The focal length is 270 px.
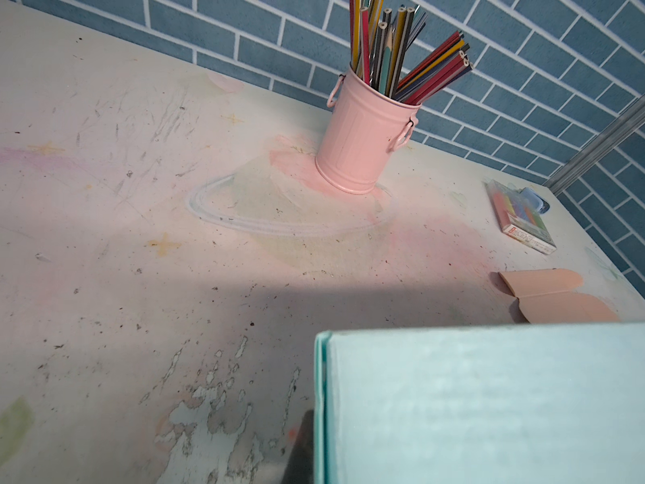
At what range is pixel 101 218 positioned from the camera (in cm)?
22.8

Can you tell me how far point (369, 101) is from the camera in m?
0.302

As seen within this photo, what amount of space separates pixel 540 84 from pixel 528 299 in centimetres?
44.8

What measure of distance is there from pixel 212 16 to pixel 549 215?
2.447 feet

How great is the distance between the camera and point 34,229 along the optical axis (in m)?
0.205

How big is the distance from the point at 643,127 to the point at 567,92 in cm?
22.0

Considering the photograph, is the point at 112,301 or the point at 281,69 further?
the point at 281,69

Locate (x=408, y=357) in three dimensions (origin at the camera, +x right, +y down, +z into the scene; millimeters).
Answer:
(21, 27, 65)

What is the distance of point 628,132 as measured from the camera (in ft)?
2.124

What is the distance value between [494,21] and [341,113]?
370mm

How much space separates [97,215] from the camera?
22.9 cm

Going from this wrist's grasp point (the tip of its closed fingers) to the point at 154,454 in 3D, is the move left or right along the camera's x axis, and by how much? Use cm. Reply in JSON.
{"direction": "left", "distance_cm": 9.7}

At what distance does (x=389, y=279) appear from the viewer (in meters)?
0.301

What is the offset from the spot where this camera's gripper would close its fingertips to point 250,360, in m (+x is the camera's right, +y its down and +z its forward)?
(-0.054, 0.025, 0.108)

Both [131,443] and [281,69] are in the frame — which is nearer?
[131,443]

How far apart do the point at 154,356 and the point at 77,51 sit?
1.295ft

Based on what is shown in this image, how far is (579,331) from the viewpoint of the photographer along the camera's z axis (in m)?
0.070

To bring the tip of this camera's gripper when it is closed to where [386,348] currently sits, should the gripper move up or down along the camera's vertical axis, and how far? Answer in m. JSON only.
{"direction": "up", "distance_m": 0.033}

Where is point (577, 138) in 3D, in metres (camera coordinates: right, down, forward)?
(0.622, -0.234, 0.678)

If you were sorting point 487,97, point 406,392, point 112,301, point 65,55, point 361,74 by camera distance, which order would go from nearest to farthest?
point 406,392, point 112,301, point 361,74, point 65,55, point 487,97

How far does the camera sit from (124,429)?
0.150 m

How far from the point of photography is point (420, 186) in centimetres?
46.5

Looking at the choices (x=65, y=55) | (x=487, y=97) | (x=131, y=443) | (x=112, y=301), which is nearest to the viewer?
(x=131, y=443)

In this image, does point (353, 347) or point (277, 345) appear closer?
point (353, 347)

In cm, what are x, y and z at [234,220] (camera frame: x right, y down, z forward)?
(-8.9, -1.9, 27.7)

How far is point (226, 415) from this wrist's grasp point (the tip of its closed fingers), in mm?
114

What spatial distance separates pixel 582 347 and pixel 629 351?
1.2cm
